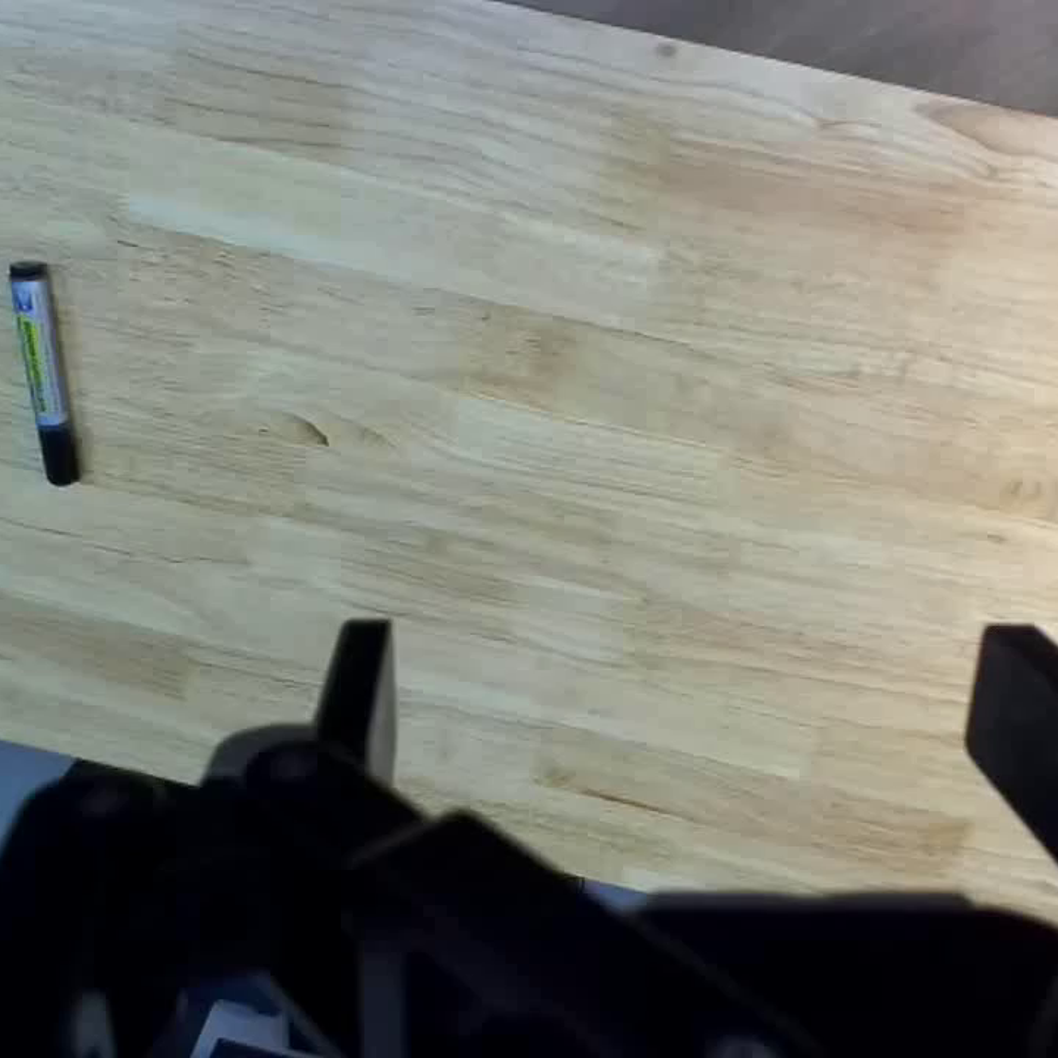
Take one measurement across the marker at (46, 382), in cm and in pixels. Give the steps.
True size ≈ 12.9 cm
Edges: (26, 262), (64, 485)
Size in the image = √((64 − 26)² + (485 − 262)²) = 226 px
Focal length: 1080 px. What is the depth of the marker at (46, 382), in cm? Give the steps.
Depth = focal length × true size / size in the image = 1080 × 12.9 / 226 = 61.6 cm
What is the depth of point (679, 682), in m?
0.66
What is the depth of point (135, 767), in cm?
74.4
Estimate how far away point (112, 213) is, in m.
0.57
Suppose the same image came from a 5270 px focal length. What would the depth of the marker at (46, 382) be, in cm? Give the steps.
Depth = focal length × true size / size in the image = 5270 × 12.9 / 226 = 300.8 cm
